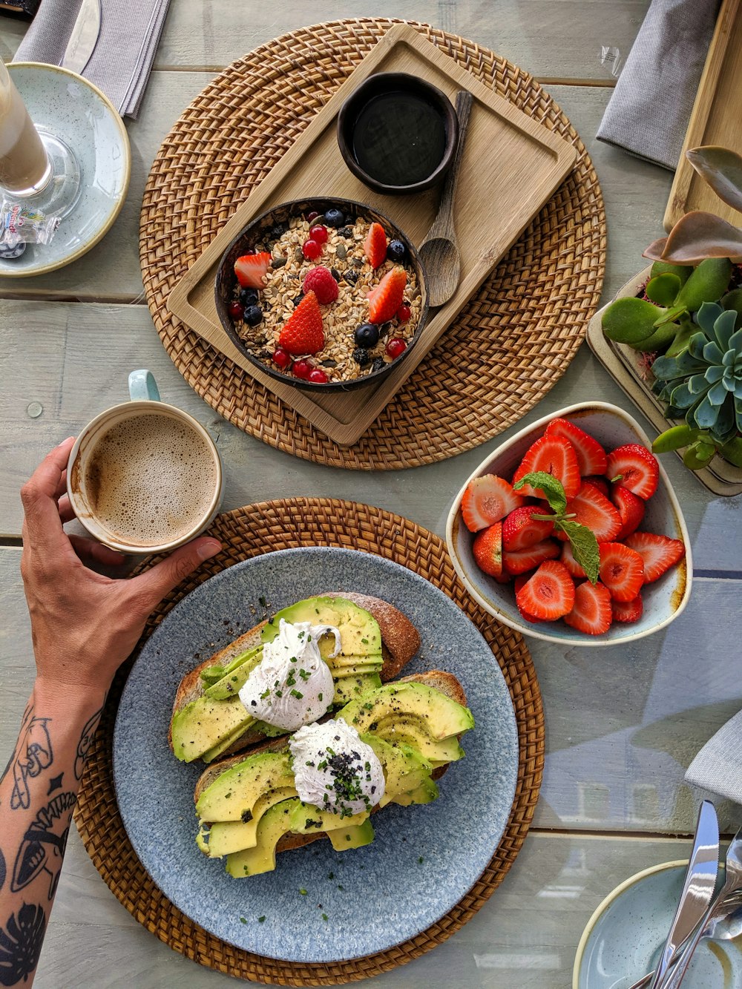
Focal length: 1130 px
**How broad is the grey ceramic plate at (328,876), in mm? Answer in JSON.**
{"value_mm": 280}

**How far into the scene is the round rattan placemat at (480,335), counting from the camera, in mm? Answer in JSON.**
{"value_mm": 808}

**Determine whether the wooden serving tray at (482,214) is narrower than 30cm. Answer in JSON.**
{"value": true}

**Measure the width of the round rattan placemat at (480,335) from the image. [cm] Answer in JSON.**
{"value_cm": 32.8}

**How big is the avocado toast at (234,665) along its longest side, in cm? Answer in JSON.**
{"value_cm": 17.5}

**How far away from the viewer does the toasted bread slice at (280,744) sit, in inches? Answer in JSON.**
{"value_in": 30.2}

